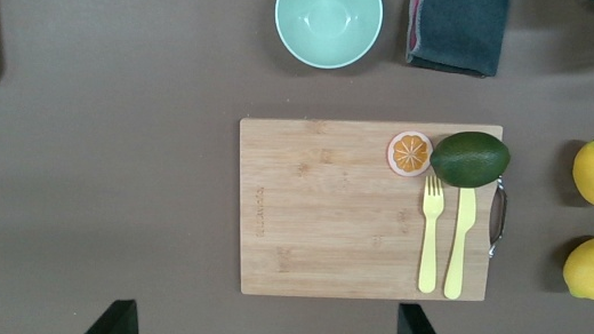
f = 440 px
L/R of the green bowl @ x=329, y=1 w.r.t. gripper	right
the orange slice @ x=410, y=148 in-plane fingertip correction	right: 15.1cm, up: 2.0cm
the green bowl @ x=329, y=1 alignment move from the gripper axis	right: 4.9cm, up: 19.7cm
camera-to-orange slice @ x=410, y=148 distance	55.2cm
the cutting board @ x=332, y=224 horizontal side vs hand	right
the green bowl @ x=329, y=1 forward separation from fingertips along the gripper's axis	39.0cm
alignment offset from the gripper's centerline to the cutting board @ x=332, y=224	right: 5.6cm, down: 8.2cm
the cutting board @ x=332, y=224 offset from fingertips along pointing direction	40.7cm
